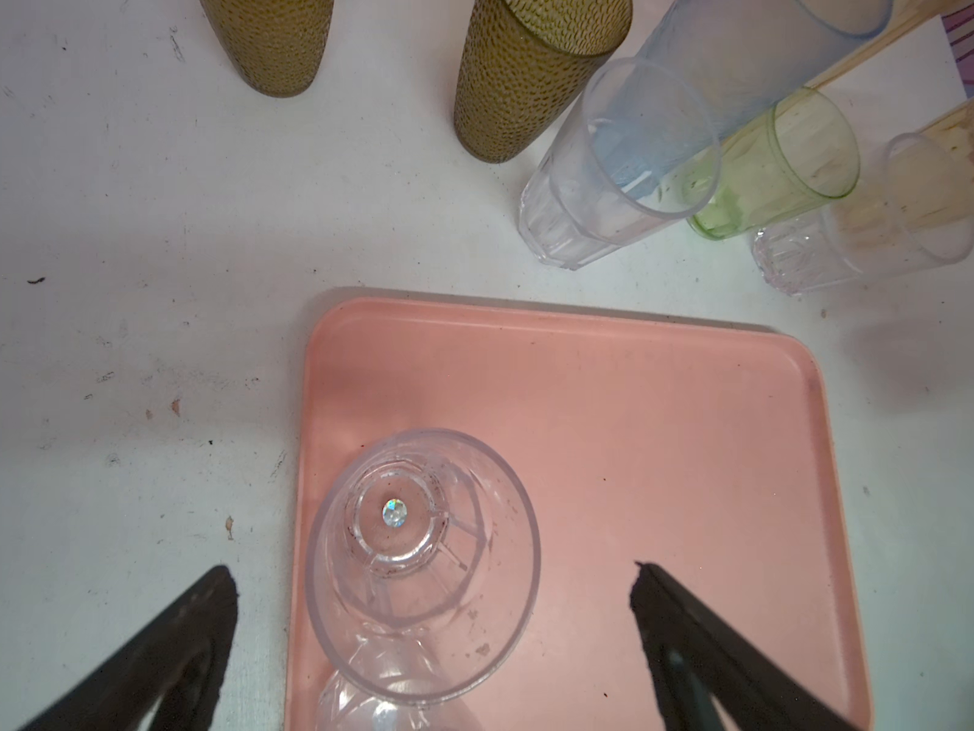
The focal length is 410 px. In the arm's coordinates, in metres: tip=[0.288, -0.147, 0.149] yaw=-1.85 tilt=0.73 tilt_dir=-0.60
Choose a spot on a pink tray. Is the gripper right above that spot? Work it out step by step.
Pink tray: at (659, 430)
Going straight down, the gripper lands at: (363, 518)
Gap right in the image ≈ 0.200 m
Gap up in the image ≈ 0.046 m
Image right, in the arm's axes = (cos(yaw), sin(yaw)) = (cos(-1.85), sin(-1.85)) = (-0.276, -0.961)
Image up, in the arm's axes = (-sin(yaw), cos(yaw)) = (0.961, -0.276)
Move = gap right × image right + gap up × image up = 0.200 × (-0.276, -0.961) + 0.046 × (0.961, -0.276) = (-0.011, -0.205) m
Target = tip + move = (0.288, -0.147) + (-0.011, -0.205) = (0.277, -0.352) m
Distance to move = √((-0.011)² + (-0.205)²) = 0.205 m
Lined up (within 0.02 m)? 0.205 ≥ 0.02, so no
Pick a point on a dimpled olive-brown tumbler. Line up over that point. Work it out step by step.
Dimpled olive-brown tumbler: at (537, 47)
Going straight down, the gripper lands at: (363, 518)
Gap right in the image ≈ 0.063 m
Gap up in the image ≈ 0.202 m
Image right, in the arm's axes = (cos(yaw), sin(yaw)) = (cos(-1.85), sin(-1.85)) = (-0.276, -0.961)
Image up, in the arm's axes = (-sin(yaw), cos(yaw)) = (0.961, -0.276)
Move = gap right × image right + gap up × image up = 0.063 × (-0.276, -0.961) + 0.202 × (0.961, -0.276) = (0.177, -0.116) m
Target = tip + move = (0.288, -0.147) + (0.177, -0.116) = (0.465, -0.263) m
Distance to move = √(0.177² + (-0.116)²) = 0.212 m
Lined up already (within 0.02 m)? 0.212 ≥ 0.02, so no
